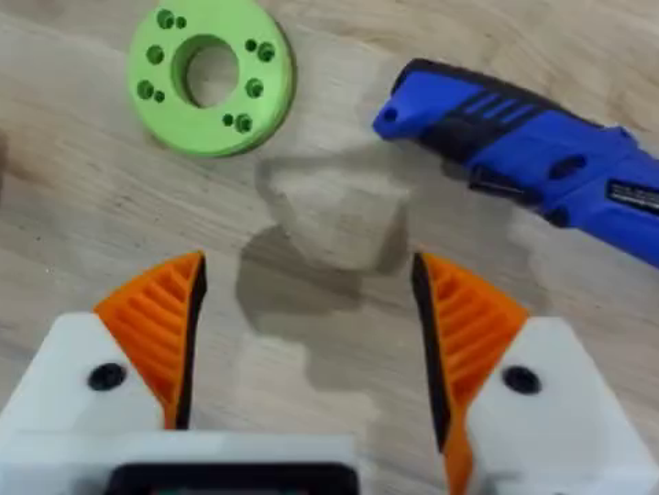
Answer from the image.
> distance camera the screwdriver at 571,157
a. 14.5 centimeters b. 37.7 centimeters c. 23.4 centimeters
c.
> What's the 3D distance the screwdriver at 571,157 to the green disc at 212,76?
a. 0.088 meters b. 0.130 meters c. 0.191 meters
c.
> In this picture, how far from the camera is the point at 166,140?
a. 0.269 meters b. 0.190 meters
a.
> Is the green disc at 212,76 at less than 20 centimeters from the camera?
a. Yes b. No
b.
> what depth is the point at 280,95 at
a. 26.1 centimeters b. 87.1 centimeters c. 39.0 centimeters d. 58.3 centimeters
a.
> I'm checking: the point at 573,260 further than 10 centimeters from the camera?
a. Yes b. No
a.
